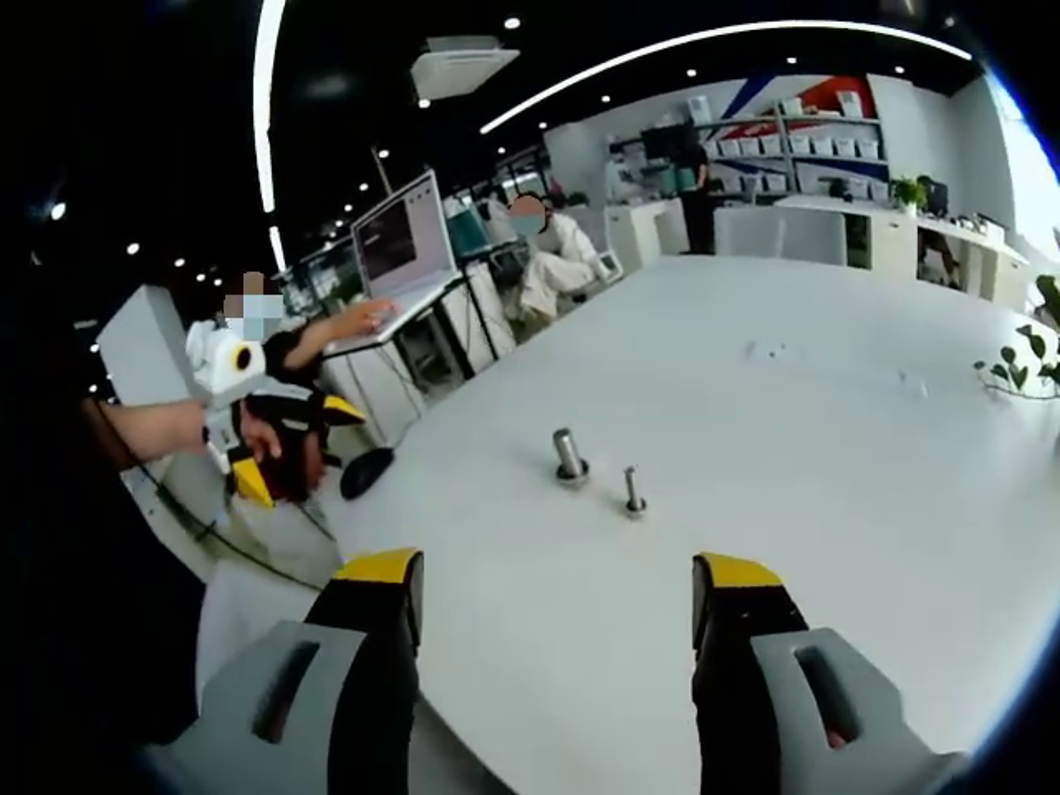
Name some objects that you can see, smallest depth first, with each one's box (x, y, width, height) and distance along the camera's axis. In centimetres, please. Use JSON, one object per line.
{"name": "black computer mouse", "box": [340, 447, 54, 53], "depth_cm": 47.9}
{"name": "white chair", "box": [714, 207, 69, 51], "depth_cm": 88.8}
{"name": "white storage bin", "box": [765, 174, 22, 18], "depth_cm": 312.5}

